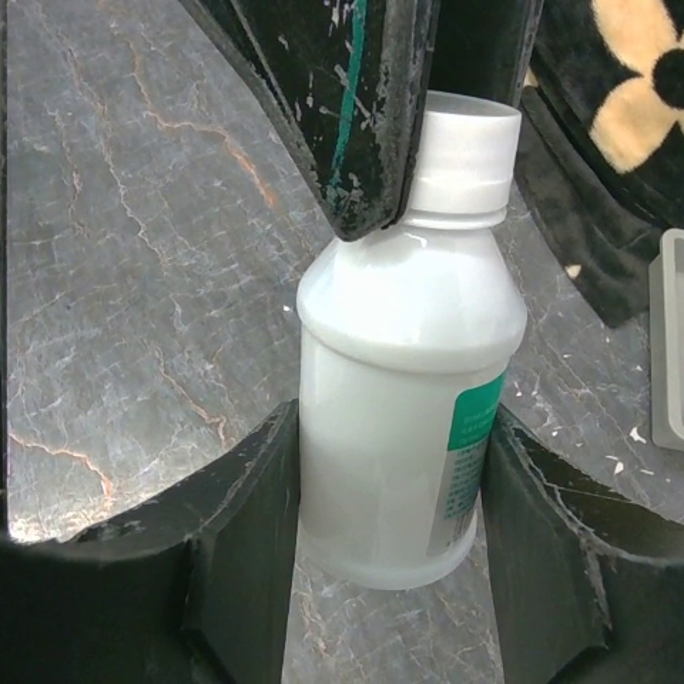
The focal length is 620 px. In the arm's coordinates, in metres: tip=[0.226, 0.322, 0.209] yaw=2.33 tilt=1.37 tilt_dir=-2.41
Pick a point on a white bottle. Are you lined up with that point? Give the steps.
White bottle: pixel (412, 312)
Going straight down, the gripper lands at: (392, 413)
Offset right in the image ≈ -0.004 m
Offset up in the image ≈ -0.002 m
Image right, in the arm's axes = (cos(yaw), sin(yaw)) = (cos(2.33), sin(2.33)) = (-0.688, 0.725)
Image up, in the arm's axes = (-sin(yaw), cos(yaw)) = (-0.725, -0.688)
Move = offset right × image right + offset up × image up = -0.004 × (-0.688, 0.725) + (-0.002) × (-0.725, -0.688) = (0.004, -0.002) m
New position = tip + move = (0.226, 0.322) + (0.004, -0.002) = (0.230, 0.320) m
Length of the move = √(0.004² + (-0.002)²) = 0.004 m
Lined up (within 0.02 m)? 0.004 < 0.02, so yes
